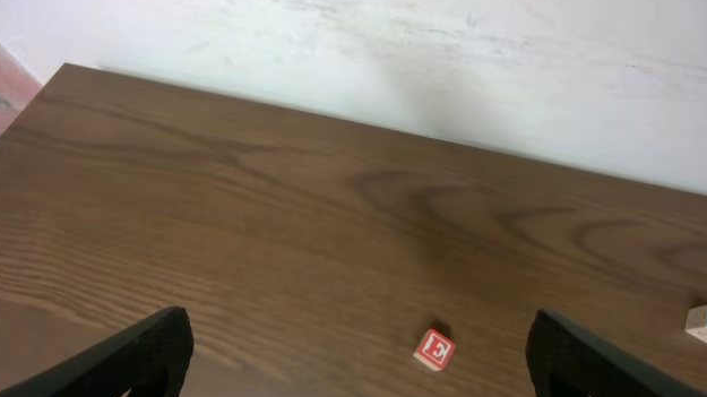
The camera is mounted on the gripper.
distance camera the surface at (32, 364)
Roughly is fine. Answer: 0.39 metres
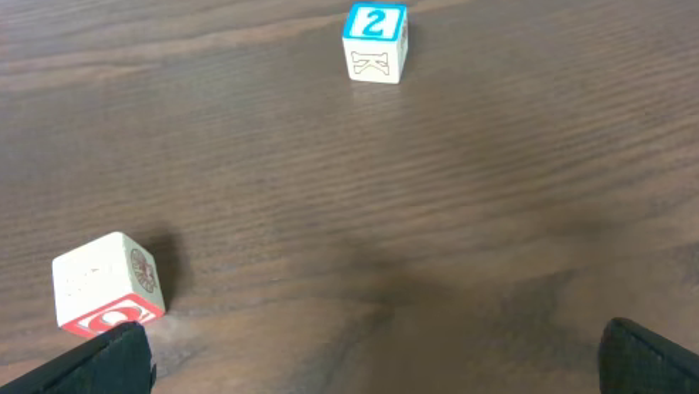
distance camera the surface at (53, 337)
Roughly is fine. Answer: 0.21 metres
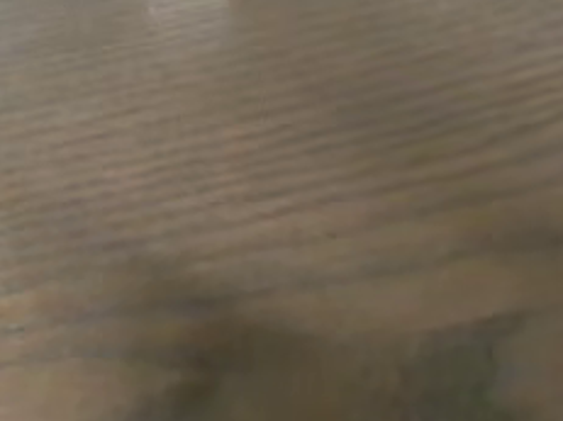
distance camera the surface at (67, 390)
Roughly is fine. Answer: 0.19 metres
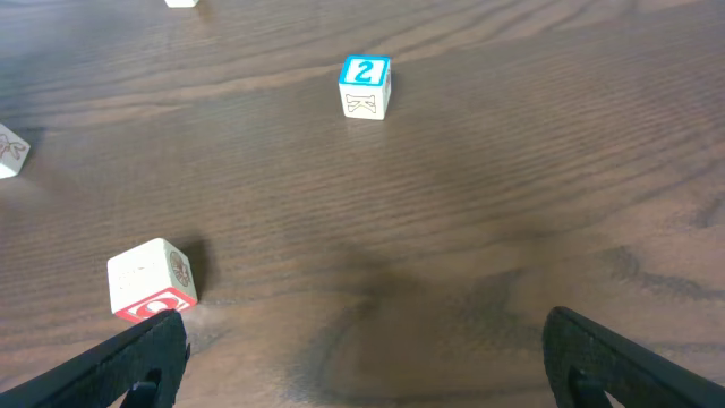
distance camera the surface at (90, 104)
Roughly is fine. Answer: 0.30 metres
